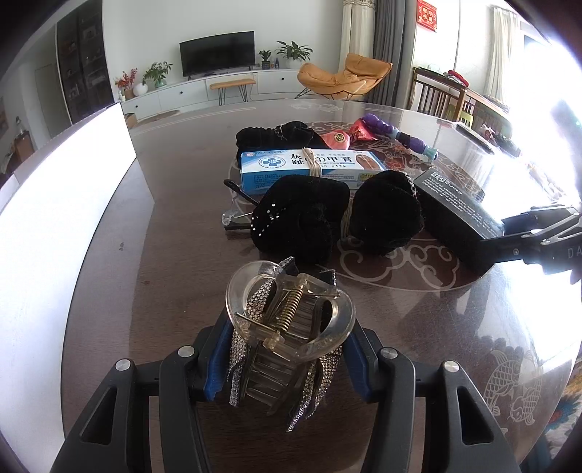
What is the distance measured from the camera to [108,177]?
20.7 centimetres

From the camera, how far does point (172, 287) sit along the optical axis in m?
0.146

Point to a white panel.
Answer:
(55,218)

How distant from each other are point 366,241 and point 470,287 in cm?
11.1

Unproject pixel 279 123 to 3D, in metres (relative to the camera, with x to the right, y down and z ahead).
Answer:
(-0.008, -0.222, 0.343)

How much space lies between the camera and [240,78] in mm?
1885

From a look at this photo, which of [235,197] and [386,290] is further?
[235,197]

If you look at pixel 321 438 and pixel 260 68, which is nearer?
pixel 321 438

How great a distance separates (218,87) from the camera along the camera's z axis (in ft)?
5.810

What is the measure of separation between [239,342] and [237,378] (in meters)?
0.021

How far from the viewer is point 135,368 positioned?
0.062 m

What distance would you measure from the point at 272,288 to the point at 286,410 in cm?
6.8

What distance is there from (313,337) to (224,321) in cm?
4.0

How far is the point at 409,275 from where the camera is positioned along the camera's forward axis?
153 mm

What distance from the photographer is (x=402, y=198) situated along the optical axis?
0.129 meters

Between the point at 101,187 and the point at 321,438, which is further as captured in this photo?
the point at 101,187

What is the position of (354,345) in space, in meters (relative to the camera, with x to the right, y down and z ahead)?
(0.028, 0.037, 0.082)

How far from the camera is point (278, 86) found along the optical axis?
204.0cm
